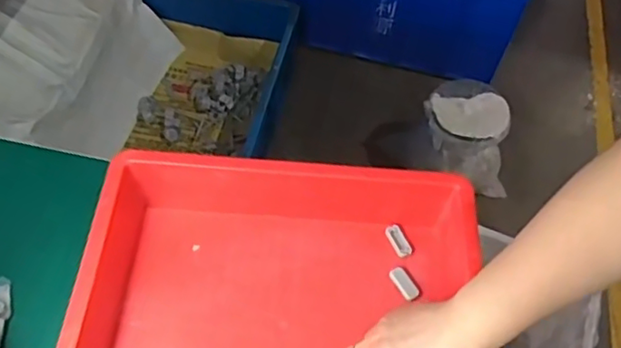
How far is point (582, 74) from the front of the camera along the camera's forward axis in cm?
176.8

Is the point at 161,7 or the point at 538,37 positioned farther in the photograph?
the point at 538,37

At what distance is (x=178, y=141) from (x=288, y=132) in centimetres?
28.0

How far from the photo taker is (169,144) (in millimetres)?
1535

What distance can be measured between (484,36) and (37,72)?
42.96 inches

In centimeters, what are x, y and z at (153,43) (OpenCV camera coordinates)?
(-41.7, -34.7, 161.9)

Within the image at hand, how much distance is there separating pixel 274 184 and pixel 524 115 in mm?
1286

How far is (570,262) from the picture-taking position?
1.336 ft

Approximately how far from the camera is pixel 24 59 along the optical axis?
4.350 feet

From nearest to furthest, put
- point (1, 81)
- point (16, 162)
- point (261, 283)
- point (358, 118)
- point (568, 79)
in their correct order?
point (261, 283) < point (16, 162) < point (1, 81) < point (358, 118) < point (568, 79)

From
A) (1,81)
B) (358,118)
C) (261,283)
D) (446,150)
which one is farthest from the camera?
(358,118)

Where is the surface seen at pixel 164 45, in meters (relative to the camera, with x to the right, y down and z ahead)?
(-0.394, -0.347, 1.645)

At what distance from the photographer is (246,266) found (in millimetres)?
604

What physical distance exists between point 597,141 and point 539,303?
1.37 metres

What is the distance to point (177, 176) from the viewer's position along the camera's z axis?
586 mm

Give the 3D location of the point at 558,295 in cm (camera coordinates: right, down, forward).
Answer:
(17.1, 8.4, 42.0)

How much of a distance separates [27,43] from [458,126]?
38.21 inches

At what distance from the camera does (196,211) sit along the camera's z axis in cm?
63.7

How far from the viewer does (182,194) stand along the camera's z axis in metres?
0.61

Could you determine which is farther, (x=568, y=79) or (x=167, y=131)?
(x=568, y=79)

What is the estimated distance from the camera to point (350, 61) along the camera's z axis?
1666 millimetres

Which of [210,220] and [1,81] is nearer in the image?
[210,220]

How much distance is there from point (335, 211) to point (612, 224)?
0.29 m
